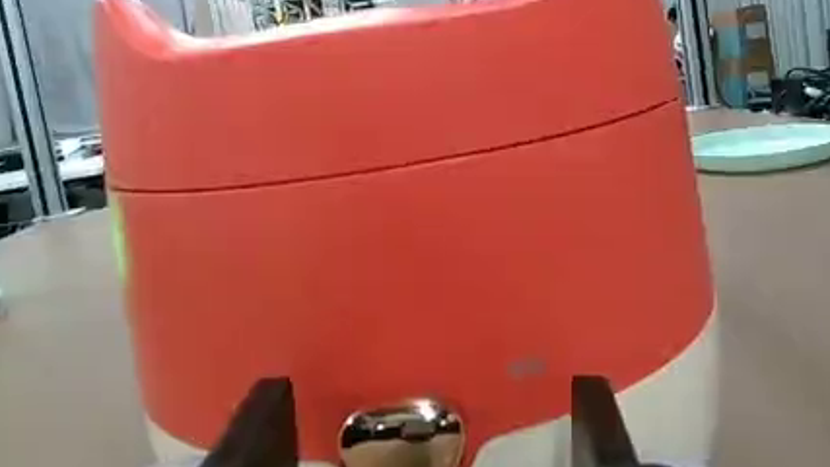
**Question:** As viewed from the wrist camera, by how much is the small shiny latch button above or below the gripper's line?
**Answer:** Down: 11 millimetres

**Question:** What's the sideways correction so the jaws line up with the small shiny latch button?
**Answer:** Left: 7 millimetres

**Question:** Find the depth of the small shiny latch button.
**Answer:** 155 millimetres

